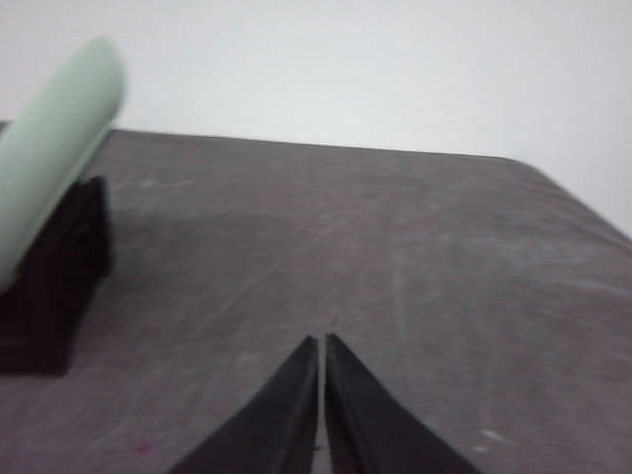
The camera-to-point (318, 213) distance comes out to 514 millimetres.
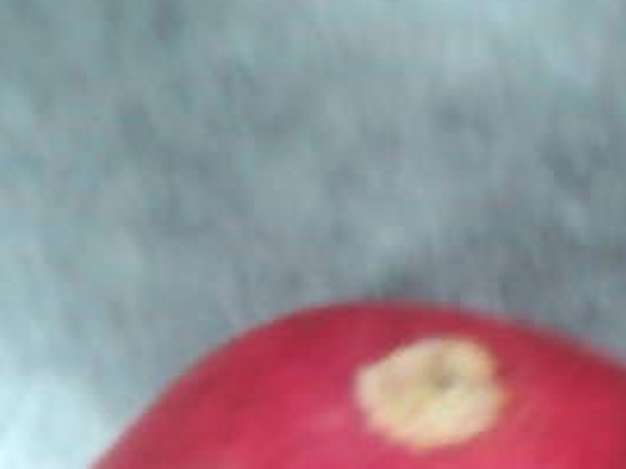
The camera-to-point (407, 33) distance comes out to 114 millimetres.
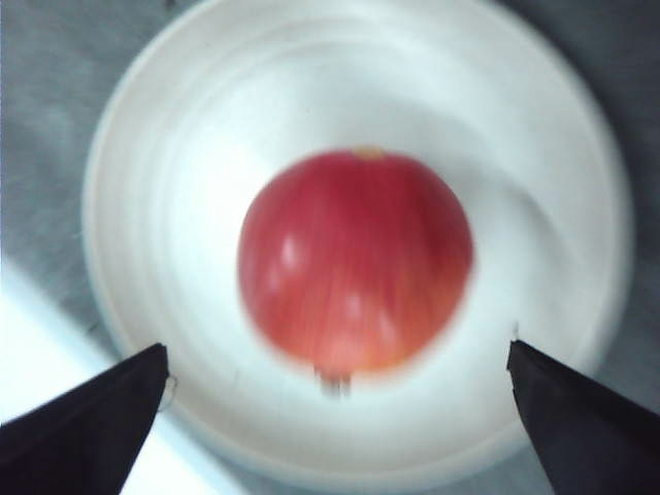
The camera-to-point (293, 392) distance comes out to 214 millimetres.
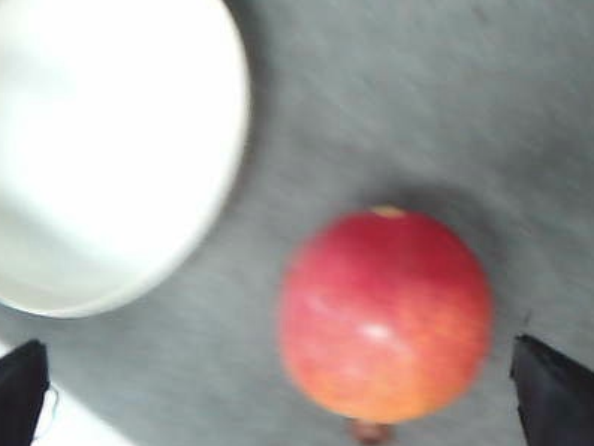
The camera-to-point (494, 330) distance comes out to 283 millimetres.
